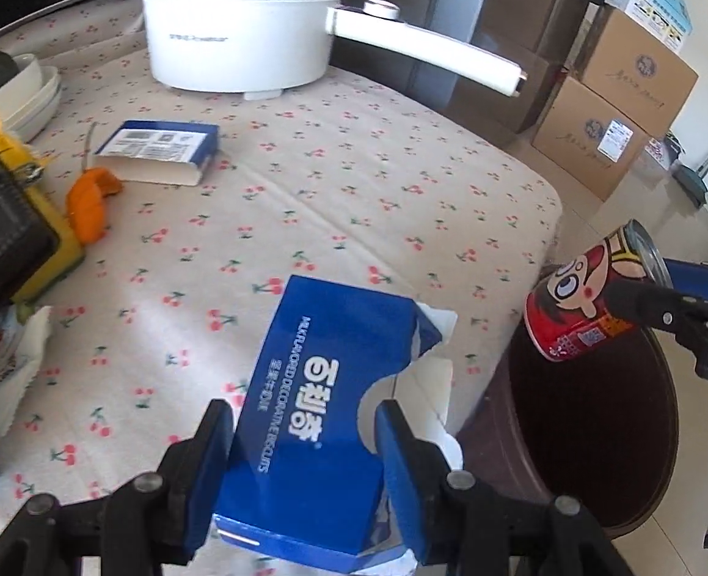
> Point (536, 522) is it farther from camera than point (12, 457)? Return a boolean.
False
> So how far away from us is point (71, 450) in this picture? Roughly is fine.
Somewhere near 14 cm.
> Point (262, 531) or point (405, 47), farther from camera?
It's point (405, 47).
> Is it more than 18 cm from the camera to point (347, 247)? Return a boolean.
True
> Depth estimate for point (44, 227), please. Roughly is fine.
Approximately 16 cm.
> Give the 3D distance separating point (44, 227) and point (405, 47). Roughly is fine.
Close to 36 cm.
